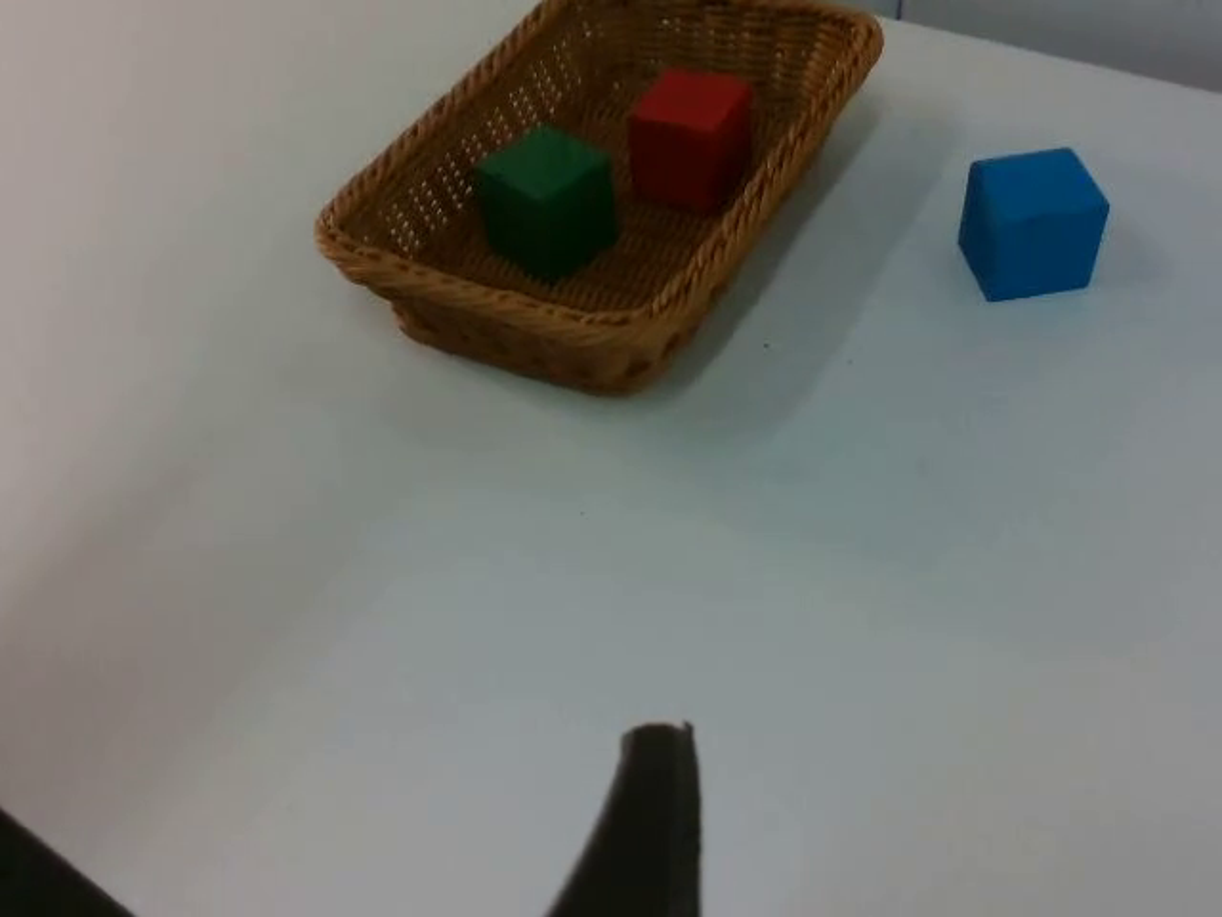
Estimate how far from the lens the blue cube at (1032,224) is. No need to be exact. 54 centimeters
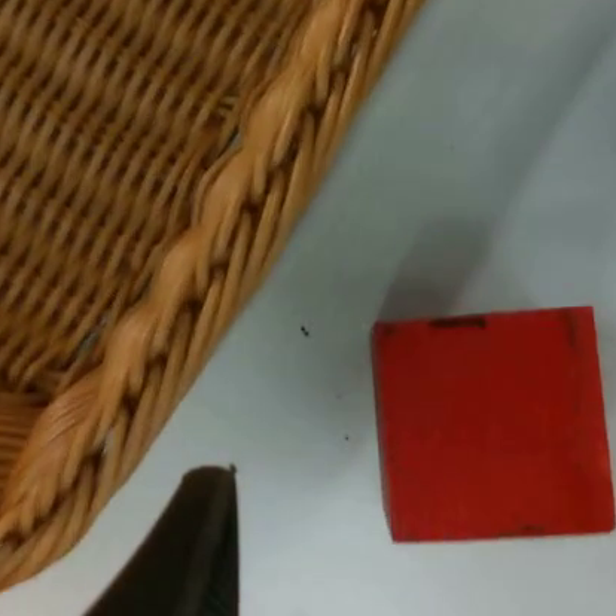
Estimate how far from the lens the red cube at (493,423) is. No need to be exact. 20 centimeters
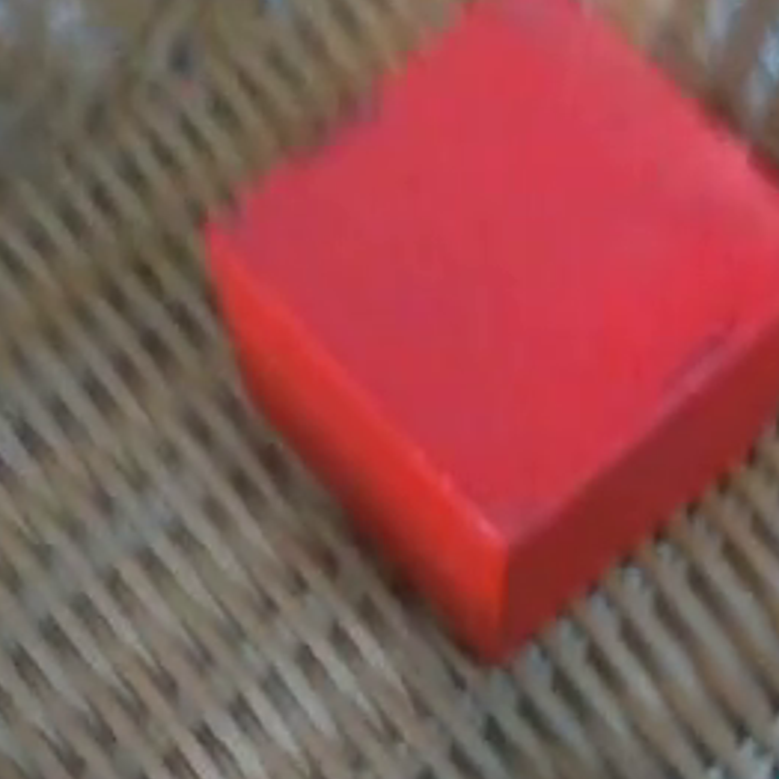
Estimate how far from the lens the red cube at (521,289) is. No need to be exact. 19 centimeters
